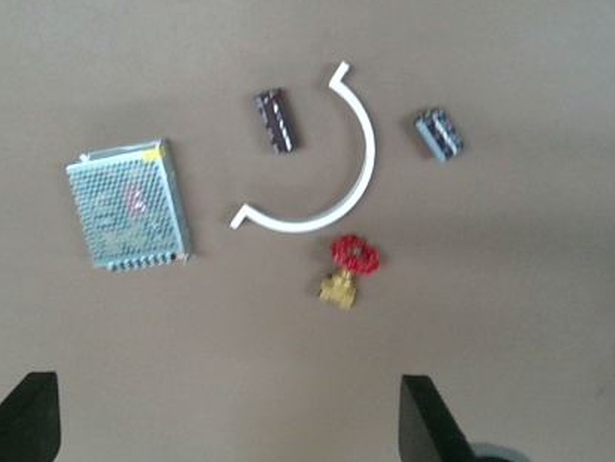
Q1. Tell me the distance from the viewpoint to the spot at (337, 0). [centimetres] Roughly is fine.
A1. ~55 cm

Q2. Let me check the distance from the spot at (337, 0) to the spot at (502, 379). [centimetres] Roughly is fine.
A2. ~44 cm

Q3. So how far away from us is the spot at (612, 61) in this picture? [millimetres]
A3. ~564 mm

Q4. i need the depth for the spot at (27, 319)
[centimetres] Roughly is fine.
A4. ~65 cm

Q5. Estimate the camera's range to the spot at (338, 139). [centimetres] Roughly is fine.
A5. ~59 cm

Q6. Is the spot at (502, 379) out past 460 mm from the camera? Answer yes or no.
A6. yes

